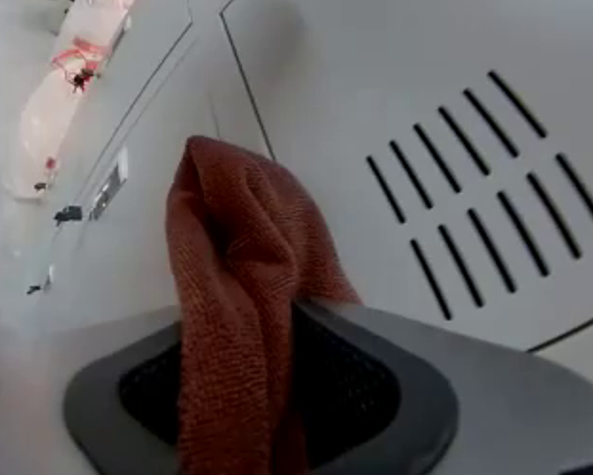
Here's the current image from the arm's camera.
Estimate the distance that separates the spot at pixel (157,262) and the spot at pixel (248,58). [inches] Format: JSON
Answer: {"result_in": 6.5}
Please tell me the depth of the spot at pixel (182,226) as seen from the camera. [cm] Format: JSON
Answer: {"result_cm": 10.6}
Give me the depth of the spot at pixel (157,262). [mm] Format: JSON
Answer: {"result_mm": 212}
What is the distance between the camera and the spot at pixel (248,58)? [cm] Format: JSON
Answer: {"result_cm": 15.6}
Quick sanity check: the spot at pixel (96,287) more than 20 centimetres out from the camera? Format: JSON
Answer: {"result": true}
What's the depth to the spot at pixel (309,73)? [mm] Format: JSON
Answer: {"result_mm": 128}
